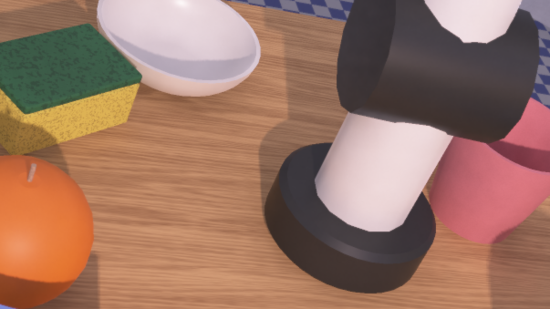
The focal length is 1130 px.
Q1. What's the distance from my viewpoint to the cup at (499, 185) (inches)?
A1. Approximately 28.5 inches.

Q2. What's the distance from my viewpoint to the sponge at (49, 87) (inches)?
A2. Approximately 26.4 inches.

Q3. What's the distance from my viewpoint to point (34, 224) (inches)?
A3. Approximately 21.5 inches.

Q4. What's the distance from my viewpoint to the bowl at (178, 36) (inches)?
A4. Approximately 32.3 inches.

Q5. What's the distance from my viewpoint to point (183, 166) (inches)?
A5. Approximately 28.5 inches.

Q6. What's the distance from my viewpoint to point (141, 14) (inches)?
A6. Approximately 32.0 inches.

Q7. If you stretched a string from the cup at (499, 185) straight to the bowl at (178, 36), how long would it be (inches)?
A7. Approximately 10.2 inches.

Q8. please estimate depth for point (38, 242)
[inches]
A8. Approximately 21.5 inches.

